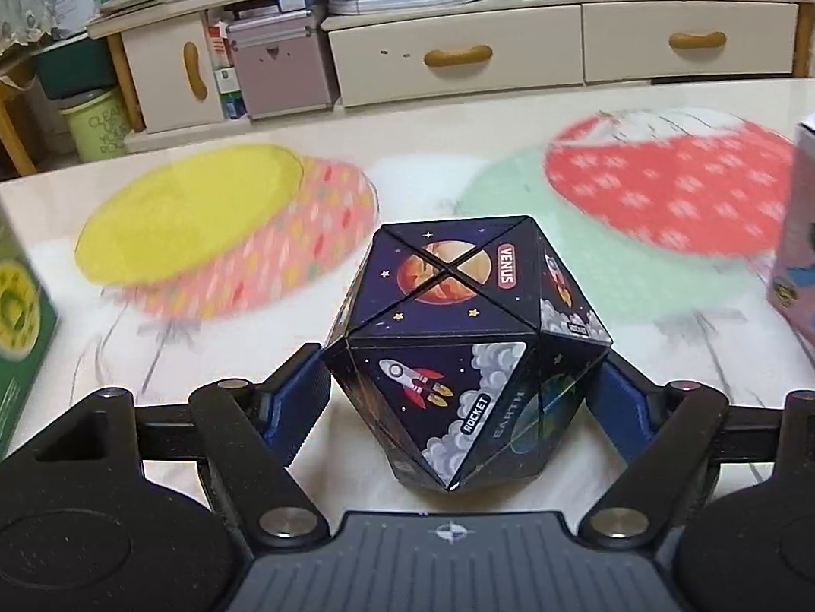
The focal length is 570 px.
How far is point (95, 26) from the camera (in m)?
1.01
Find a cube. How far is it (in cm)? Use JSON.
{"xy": [469, 348], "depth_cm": 11.2}
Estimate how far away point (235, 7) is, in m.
1.07
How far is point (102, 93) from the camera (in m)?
1.15
